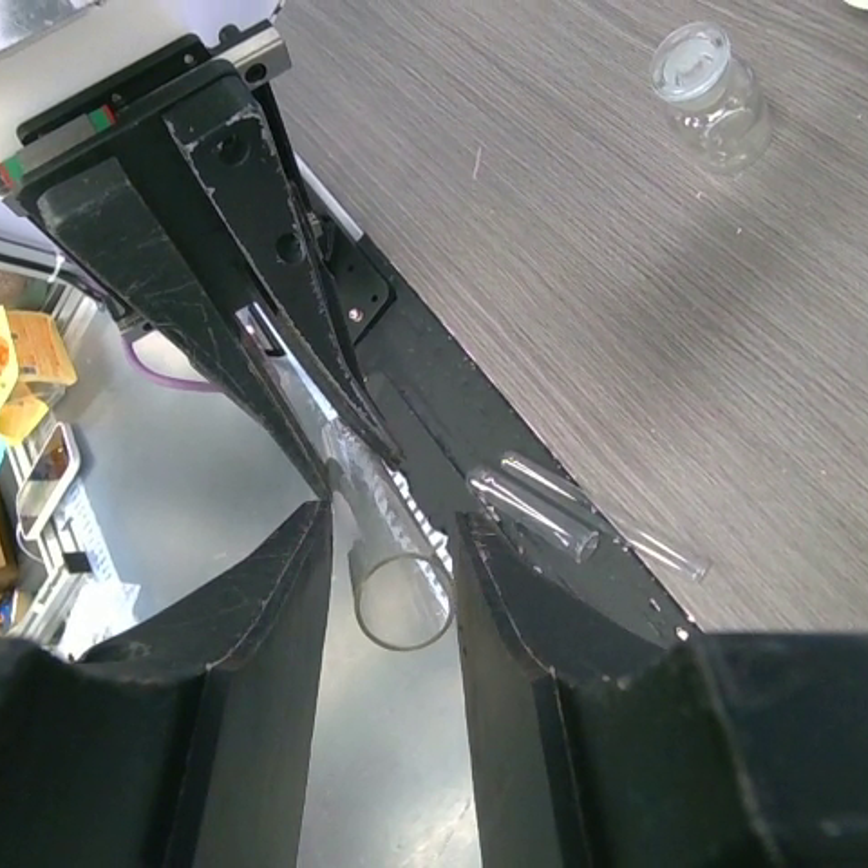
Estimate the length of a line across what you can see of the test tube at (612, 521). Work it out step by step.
Real span ≈ 14.6 cm
Opposite edges: (505, 455), (702, 577)
Span in the image = √((702 − 505)² + (577 − 455)²) = 232 px
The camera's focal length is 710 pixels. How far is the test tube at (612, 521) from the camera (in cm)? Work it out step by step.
Distance from the camera = focal length × real span / span in the image = 710 × 14.6 / 232 = 44.7 cm
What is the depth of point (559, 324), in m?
0.47
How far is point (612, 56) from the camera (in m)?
0.46
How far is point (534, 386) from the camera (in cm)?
47.9
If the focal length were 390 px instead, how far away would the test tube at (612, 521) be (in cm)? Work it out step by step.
Distance from the camera = focal length × real span / span in the image = 390 × 14.6 / 232 = 24.5 cm
